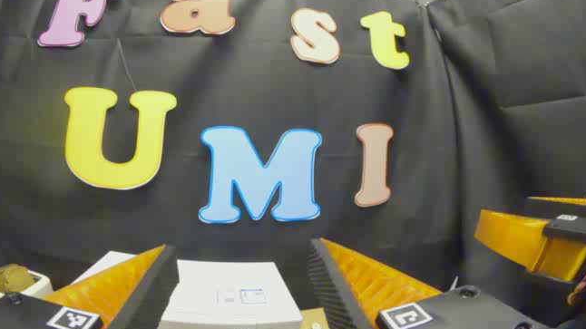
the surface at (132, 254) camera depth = 72.8 cm.
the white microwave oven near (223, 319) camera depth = 44.0 cm.
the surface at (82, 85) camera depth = 68.7 cm.
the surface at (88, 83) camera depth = 69.6 cm.
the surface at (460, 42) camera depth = 103.7 cm.
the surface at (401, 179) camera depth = 106.3 cm.
